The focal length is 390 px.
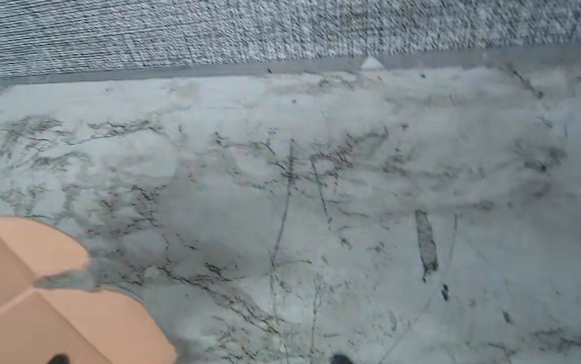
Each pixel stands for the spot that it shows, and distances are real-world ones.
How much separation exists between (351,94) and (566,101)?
0.465 ft

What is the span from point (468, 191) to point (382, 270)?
0.078 metres

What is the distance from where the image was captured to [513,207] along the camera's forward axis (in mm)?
284

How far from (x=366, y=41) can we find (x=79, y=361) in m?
0.312

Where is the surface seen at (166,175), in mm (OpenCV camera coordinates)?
(-116, -6, 344)

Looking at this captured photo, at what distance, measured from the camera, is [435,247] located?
0.911 feet

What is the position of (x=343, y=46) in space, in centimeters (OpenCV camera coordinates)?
(4.3, -11.4, 36.2)

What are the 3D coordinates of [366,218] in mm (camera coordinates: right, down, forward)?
(49, 23, 294)

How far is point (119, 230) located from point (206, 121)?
0.415ft

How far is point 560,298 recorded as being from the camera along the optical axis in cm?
25.5

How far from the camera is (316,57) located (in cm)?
37.6

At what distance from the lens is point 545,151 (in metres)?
0.300

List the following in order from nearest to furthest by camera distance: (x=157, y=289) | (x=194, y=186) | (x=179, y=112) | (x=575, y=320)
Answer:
(x=575, y=320)
(x=157, y=289)
(x=194, y=186)
(x=179, y=112)

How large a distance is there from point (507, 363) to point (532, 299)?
37mm

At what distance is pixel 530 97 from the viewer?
324mm

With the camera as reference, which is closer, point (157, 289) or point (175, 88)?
point (157, 289)

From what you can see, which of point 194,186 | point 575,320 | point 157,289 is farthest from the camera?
point 194,186

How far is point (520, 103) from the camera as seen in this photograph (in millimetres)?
323

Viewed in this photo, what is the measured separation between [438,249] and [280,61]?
214 millimetres

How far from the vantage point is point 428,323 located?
257 mm

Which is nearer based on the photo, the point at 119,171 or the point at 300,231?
the point at 300,231

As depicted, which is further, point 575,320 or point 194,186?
point 194,186

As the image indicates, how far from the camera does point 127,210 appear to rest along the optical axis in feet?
1.087
